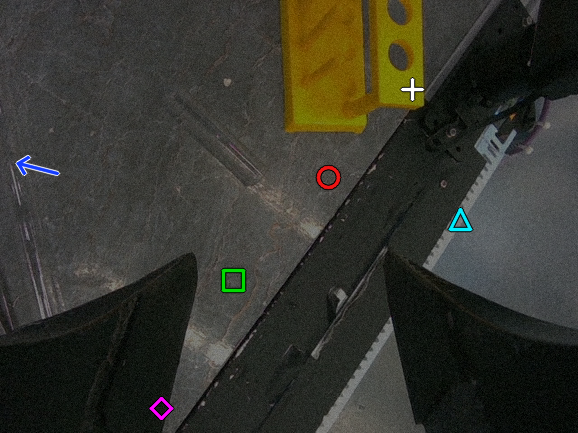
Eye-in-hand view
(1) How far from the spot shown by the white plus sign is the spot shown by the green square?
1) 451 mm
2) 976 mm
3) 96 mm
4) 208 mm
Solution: 4)
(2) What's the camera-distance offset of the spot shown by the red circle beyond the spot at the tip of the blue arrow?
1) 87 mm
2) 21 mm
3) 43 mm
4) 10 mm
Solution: 1)
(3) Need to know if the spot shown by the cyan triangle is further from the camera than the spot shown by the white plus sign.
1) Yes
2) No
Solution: 1)
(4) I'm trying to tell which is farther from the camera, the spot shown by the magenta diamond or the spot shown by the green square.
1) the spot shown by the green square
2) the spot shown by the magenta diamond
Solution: 1)
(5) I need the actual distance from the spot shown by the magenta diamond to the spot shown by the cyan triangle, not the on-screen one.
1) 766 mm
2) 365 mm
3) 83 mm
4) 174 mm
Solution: 2)
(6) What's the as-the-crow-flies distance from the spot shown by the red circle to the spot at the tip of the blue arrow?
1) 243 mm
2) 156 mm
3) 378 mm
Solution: 1)
